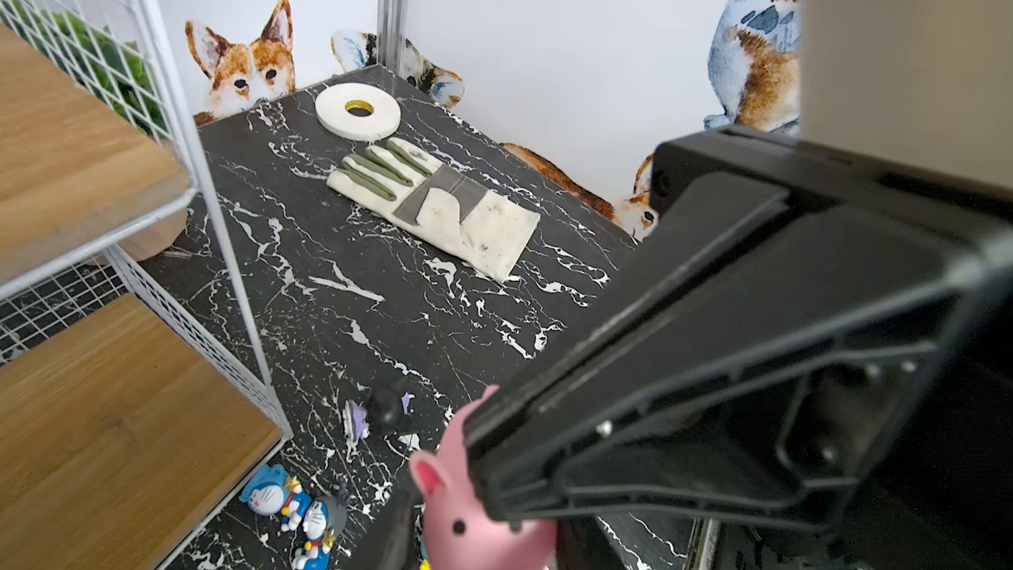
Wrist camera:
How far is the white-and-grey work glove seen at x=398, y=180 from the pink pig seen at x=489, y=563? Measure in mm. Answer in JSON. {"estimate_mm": 499}
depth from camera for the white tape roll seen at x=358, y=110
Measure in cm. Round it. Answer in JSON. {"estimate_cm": 60}
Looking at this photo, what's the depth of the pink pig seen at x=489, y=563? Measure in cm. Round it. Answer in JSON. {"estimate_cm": 7}
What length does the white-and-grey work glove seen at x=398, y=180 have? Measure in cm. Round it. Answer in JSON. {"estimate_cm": 25}
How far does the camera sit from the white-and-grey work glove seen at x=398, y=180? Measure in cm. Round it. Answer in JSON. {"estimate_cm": 53}
